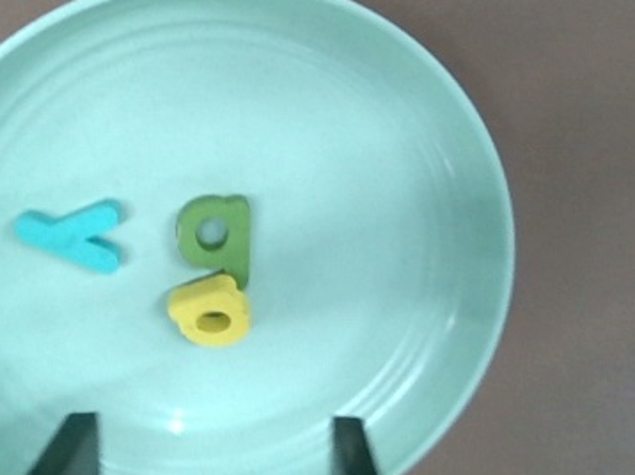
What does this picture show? It shows a pale turquoise plate on a brown surface with three small, colourful letter-shaped pieces on it.
Where's the green plate seen at (366, 130) relative to the claw, left or right? right
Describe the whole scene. A round, pale turquoise dish sits on a plain brown surface, seen from above and partly cut off by the frame. On it are a blue Y-shaped piece, a green letter-like piece with a round hole, and a yellow piece with a hole touching the green one. Two dark gripper tips show at the bottom edge.
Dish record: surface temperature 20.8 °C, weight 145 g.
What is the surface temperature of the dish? 20.8 °C
Tell me the along-axis distance from the gripper's tips to the green plate seen at (366, 130). Answer in mm. Just the number. 70
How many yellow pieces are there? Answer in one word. One
